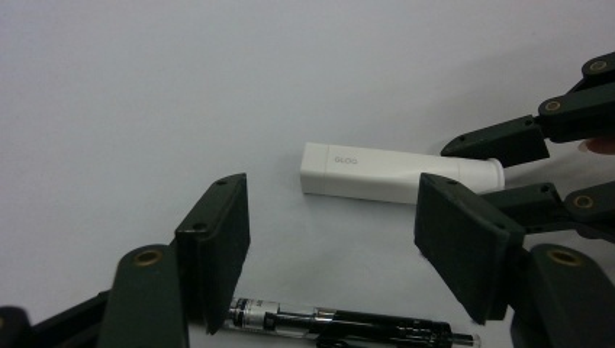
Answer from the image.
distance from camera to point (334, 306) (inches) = 5.2
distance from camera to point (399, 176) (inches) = 5.7
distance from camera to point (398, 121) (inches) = 7.5
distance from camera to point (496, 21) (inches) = 9.8
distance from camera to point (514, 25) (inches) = 9.6
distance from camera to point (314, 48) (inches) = 9.1
